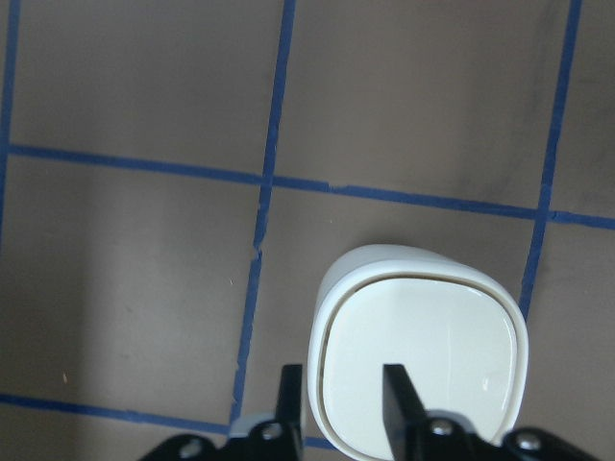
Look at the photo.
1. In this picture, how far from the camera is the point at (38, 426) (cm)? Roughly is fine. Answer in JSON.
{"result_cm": 42}
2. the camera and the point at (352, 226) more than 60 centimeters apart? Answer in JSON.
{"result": false}
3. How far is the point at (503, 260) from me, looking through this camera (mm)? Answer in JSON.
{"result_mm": 395}
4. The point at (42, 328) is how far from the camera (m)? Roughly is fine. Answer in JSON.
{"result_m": 0.41}
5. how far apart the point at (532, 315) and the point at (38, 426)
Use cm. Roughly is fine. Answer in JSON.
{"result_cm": 47}
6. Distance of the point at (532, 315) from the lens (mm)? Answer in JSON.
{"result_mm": 400}
